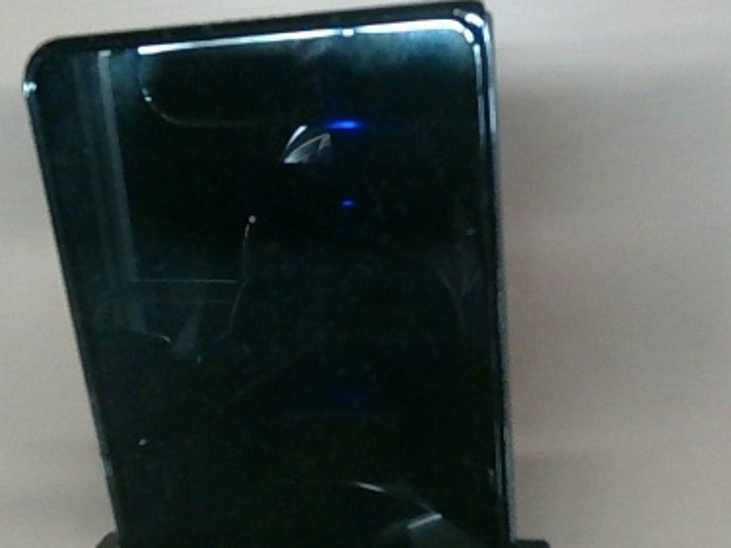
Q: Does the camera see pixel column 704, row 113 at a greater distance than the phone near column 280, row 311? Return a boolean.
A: True
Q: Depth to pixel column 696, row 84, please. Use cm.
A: 15.8 cm.
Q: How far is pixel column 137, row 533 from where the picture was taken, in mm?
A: 134 mm.
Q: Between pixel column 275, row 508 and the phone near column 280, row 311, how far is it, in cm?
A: 3.6 cm.
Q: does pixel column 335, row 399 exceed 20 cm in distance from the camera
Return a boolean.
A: False
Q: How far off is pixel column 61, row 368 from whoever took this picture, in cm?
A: 18.2 cm.
